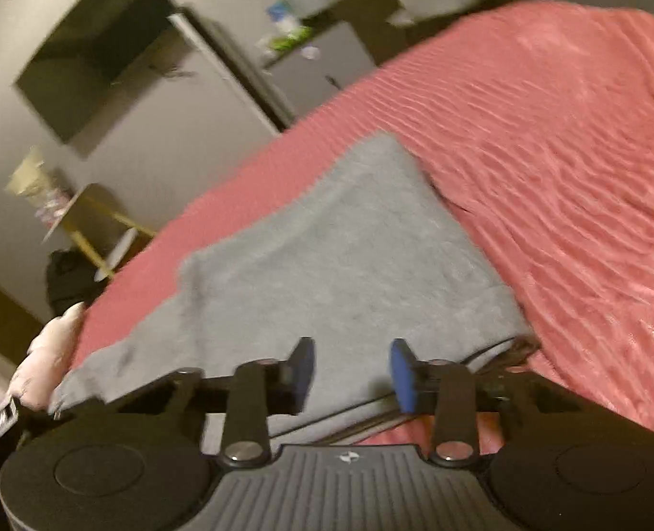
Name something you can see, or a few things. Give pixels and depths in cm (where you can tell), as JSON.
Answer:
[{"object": "pink pillow", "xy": [43, 359]}, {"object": "pants", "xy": [345, 263]}, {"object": "yellow side table", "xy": [86, 247], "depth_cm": 178.5}, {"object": "wall screen", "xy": [100, 62], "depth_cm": 142.4}]

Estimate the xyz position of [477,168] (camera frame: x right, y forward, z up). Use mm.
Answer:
(146, 321, 96)

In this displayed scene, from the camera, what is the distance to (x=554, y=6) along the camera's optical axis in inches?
17.19

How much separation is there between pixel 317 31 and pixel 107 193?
1591 millimetres

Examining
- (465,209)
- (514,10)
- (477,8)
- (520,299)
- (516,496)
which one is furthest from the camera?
(477,8)

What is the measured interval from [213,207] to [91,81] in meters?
1.635

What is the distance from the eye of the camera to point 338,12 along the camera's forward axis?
1.253 metres

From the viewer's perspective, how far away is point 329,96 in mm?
1439

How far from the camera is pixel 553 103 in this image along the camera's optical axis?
0.309 meters

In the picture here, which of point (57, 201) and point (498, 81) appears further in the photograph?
point (57, 201)

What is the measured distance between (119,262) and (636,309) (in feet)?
7.127

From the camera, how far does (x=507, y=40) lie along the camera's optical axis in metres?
0.444

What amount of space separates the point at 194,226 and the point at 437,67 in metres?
0.514

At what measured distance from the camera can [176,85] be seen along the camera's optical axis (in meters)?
1.675

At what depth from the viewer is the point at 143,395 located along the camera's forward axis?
0.252 ft

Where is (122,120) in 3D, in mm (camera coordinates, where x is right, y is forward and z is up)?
(-1192, 1717, 830)

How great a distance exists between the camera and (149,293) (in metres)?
0.594
